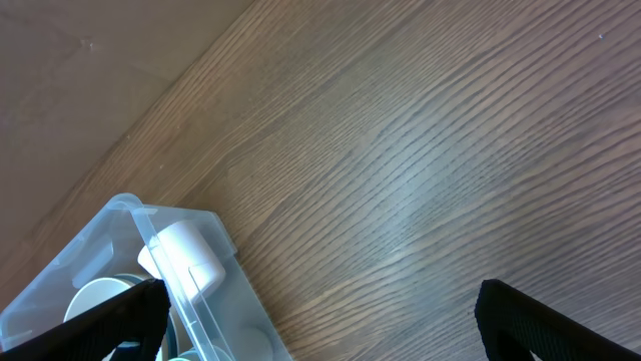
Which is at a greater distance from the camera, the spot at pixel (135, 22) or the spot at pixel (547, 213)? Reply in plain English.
the spot at pixel (135, 22)
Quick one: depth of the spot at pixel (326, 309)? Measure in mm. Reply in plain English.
It's roughly 381 mm from the lens.
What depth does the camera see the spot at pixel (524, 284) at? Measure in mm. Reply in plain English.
I'd estimate 305 mm.
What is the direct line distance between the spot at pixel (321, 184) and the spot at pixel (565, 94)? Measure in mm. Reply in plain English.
Just about 260 mm.
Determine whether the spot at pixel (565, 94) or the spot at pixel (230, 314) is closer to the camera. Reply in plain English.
The spot at pixel (565, 94) is closer.
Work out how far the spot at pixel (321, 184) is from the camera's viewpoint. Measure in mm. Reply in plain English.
Close to 393 mm.
